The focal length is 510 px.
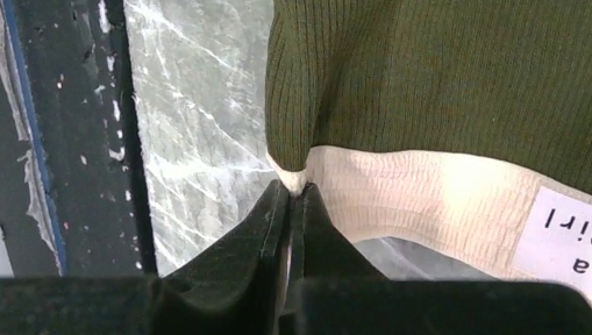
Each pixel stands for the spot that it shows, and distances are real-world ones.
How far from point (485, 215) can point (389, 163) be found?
1.27 inches

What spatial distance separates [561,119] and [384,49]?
51 millimetres

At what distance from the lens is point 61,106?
0.792 feet

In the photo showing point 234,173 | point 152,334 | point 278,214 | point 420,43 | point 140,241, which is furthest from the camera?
point 140,241

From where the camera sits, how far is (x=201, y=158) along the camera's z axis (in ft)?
0.69

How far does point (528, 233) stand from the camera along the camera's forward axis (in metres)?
0.14

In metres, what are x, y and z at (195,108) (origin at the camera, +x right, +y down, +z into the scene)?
(-0.040, -0.024, 0.201)

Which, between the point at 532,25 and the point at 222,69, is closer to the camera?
the point at 532,25

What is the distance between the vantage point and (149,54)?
0.20 m

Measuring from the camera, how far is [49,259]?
0.976 ft

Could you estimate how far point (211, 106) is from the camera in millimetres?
197

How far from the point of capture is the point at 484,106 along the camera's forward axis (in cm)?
13.8

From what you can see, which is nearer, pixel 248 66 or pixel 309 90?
pixel 309 90

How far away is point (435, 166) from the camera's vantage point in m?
0.15

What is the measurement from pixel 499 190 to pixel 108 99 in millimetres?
166

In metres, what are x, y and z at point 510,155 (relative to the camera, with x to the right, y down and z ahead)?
(0.060, -0.004, 0.140)

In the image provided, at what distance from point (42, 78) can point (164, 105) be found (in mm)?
75

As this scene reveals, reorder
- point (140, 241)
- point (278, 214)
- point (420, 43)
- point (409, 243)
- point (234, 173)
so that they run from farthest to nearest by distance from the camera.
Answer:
point (140, 241), point (234, 173), point (409, 243), point (420, 43), point (278, 214)

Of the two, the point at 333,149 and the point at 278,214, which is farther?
the point at 333,149

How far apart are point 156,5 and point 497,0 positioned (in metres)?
0.12

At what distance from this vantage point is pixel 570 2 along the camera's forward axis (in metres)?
0.12

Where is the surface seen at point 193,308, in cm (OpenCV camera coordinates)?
(-0.8, 1.2, 4.3)

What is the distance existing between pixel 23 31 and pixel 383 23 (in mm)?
180
